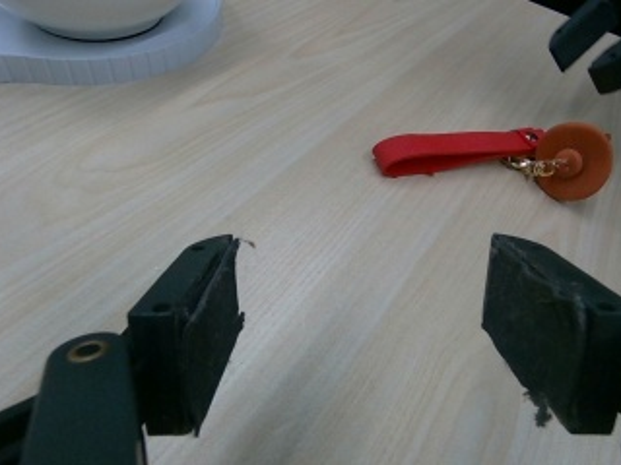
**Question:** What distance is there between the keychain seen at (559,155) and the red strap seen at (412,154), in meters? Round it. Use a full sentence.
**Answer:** The direct distance between the keychain seen at (559,155) and the red strap seen at (412,154) works out to 0.08m.

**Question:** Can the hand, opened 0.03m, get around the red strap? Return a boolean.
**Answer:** true

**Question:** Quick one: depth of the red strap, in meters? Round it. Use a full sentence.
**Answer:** Seen from the camera, the red strap lies at a depth of 0.22m.

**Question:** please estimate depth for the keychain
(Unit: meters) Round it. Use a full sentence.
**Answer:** The camera is separated from the keychain by 0.22m.

